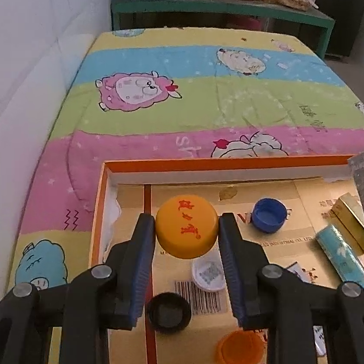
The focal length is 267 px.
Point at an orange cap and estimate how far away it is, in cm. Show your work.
Position in the image: (187, 226)
Endpoints: (186, 195), (186, 259)
Apparent size = 259 − 195 = 64 px
Actual size ≈ 3.0 cm
Depth = focal length × actual size ÷ apparent size = 267 × 3.0 ÷ 64 = 12.5 cm
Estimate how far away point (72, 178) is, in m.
0.249
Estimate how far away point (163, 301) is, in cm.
15.7
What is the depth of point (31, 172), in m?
0.253
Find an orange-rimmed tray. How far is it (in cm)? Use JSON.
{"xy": [225, 162], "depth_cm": 23.6}
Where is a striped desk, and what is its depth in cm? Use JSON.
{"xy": [216, 96], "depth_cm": 36.6}
